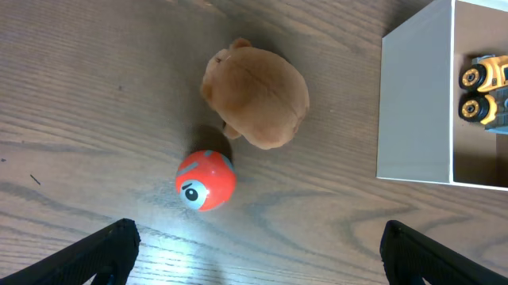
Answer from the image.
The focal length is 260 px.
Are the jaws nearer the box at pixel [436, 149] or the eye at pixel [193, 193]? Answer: eye
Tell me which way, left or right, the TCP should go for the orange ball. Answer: left
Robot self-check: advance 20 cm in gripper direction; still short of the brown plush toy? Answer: No.
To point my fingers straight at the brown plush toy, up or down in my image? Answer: up
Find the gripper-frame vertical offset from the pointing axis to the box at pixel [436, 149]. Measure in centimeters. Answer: down by 3.6
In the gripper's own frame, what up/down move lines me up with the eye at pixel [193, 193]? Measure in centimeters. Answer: down by 6.9
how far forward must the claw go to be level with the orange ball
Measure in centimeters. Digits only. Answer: 11.8
